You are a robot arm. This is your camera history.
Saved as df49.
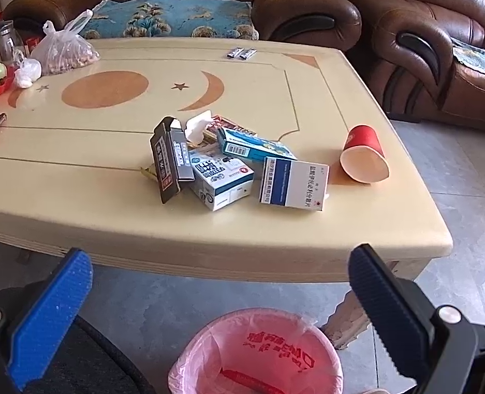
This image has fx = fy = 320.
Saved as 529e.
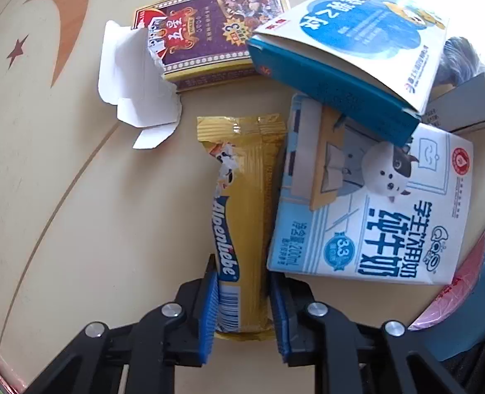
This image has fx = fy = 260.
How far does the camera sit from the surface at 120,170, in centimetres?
13.5 centimetres
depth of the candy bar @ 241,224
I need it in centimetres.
9.8 centimetres
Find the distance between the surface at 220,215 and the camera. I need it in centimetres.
9.9 centimetres
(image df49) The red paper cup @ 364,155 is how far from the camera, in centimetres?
44.3 centimetres
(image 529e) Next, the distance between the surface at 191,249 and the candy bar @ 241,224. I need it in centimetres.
4.7 centimetres
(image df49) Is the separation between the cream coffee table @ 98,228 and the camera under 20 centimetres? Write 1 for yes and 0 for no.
0
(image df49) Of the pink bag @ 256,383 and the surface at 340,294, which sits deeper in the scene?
the surface at 340,294
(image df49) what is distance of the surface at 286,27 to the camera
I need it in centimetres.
122.7 centimetres
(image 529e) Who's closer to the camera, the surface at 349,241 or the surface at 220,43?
the surface at 349,241
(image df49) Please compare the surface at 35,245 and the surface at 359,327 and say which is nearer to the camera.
the surface at 35,245
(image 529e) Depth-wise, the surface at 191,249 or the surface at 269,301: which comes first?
the surface at 269,301
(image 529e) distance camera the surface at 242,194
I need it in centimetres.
9.6 centimetres
